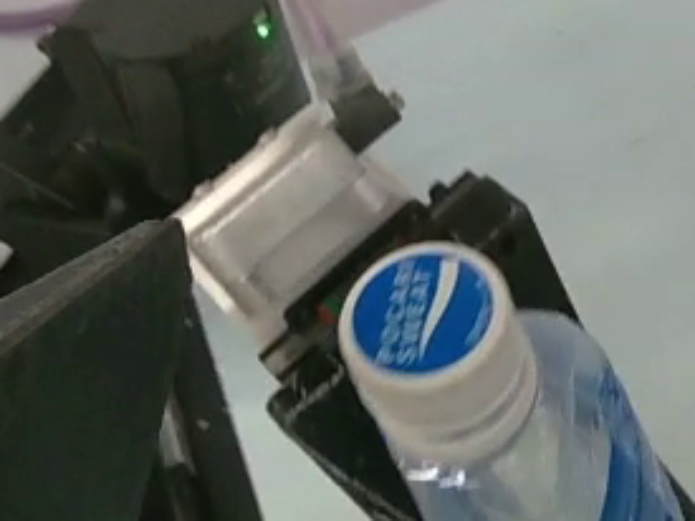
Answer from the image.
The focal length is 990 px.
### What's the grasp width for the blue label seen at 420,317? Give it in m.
0.024 m

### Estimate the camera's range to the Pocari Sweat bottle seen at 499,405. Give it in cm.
16.7 cm

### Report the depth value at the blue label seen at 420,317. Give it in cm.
16.4 cm

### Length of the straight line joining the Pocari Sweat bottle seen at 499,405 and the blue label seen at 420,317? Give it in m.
0.021 m

